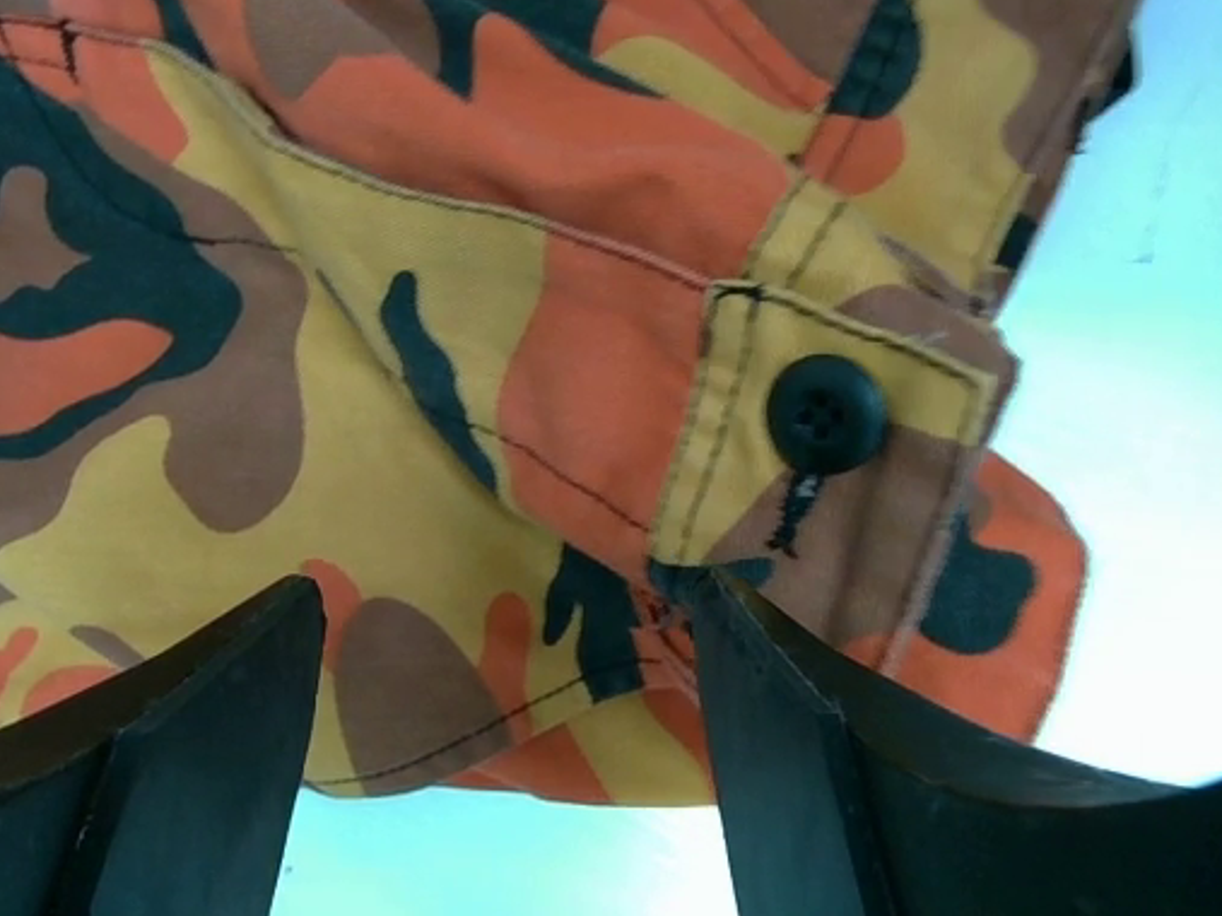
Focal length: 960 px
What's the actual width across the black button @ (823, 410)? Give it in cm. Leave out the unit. 1.7
